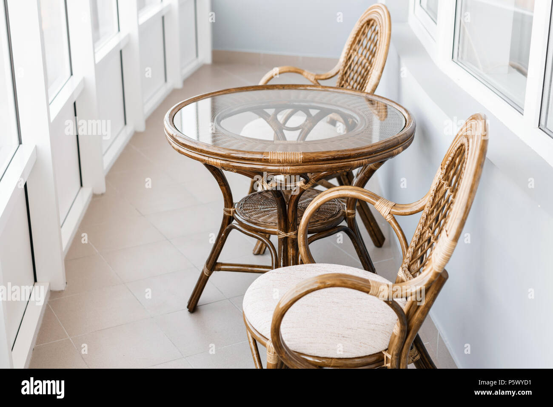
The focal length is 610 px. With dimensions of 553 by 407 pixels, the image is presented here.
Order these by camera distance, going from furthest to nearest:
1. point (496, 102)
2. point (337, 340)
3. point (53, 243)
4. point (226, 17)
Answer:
1. point (226, 17)
2. point (53, 243)
3. point (496, 102)
4. point (337, 340)

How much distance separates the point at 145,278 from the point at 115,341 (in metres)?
0.46

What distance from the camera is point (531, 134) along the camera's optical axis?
5.72ft

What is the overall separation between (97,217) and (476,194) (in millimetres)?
2083

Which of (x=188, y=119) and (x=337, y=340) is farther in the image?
(x=188, y=119)

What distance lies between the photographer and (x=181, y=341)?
2.27 meters

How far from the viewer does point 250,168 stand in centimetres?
193

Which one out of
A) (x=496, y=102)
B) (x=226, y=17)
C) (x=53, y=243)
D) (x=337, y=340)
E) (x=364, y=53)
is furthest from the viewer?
(x=226, y=17)

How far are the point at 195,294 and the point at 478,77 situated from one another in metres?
1.38

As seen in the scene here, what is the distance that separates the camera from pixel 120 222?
10.5 ft

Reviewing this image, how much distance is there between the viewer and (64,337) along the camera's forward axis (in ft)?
7.52

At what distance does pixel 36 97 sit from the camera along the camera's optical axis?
7.66 feet

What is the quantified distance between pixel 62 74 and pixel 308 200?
152 cm

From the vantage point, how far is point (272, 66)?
6410 millimetres

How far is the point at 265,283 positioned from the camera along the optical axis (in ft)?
5.74

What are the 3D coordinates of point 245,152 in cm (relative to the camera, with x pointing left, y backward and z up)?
(10, -193, 16)

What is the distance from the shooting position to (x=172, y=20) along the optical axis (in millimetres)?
5254

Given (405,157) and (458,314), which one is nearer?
(458,314)

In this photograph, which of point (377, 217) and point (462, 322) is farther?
point (377, 217)

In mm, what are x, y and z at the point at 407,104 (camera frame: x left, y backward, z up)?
(-617, -2857, 468)

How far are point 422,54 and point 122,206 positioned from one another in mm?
1788

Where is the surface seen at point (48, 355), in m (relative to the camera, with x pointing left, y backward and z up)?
(0.82, -2.19, -0.55)

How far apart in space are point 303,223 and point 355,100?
2.84ft
